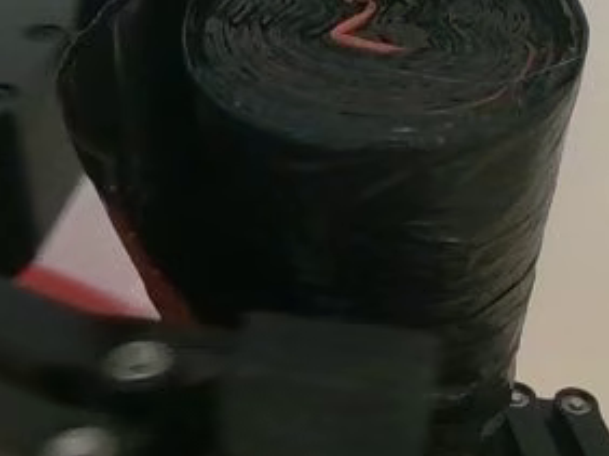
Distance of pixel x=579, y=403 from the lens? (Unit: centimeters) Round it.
Close to 15 centimeters.
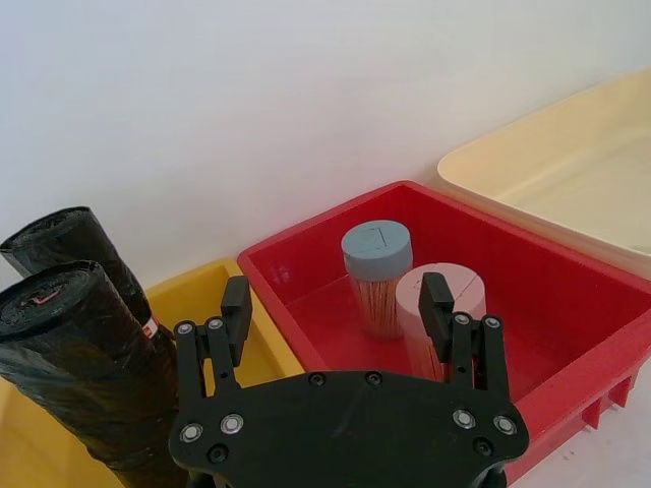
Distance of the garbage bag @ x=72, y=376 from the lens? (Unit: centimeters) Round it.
Close to 16 centimeters.
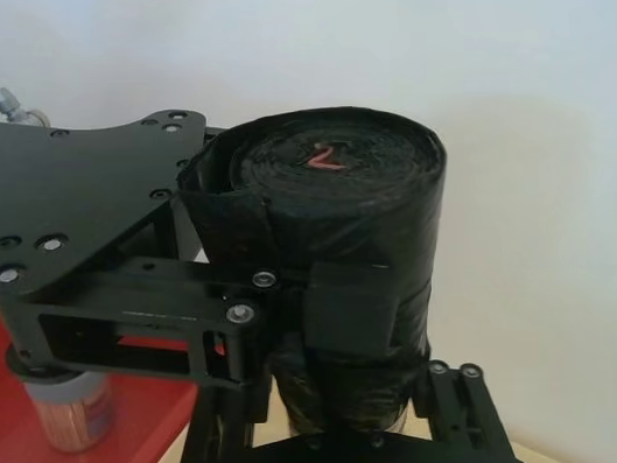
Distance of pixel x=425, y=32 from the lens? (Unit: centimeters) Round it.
Close to 21 centimeters.
